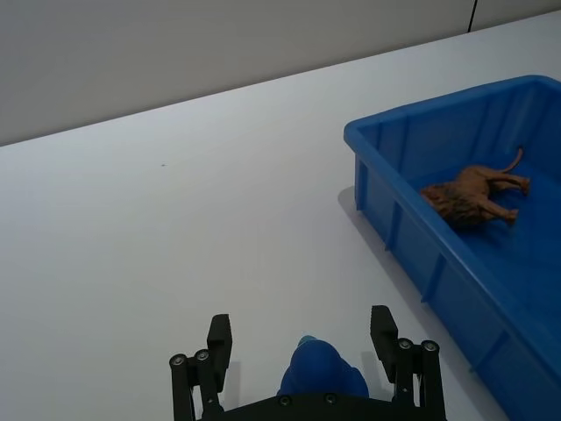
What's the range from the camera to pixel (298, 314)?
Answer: Around 22.1 cm.
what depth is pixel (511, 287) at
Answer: Somewhere near 21.6 cm.
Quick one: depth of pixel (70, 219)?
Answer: Its depth is about 29.9 cm.
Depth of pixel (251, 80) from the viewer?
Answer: Close to 48.3 cm.
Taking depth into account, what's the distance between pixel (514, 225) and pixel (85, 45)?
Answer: It's about 46.1 cm.
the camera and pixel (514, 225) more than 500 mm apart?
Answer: nope
